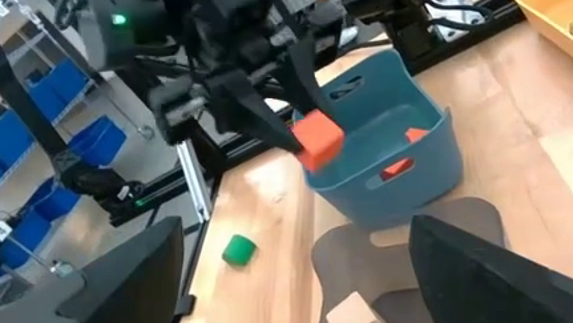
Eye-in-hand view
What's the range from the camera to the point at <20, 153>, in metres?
Its depth is about 2.877 metres.
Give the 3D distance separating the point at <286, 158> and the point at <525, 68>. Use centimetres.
Somewhere around 31.0 centimetres.
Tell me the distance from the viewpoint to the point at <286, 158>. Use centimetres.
The point at <286, 158> sits about 62.4 centimetres away.
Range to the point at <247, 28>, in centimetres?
Around 33.8 centimetres.
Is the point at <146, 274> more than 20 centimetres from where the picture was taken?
no
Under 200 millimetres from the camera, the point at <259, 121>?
no
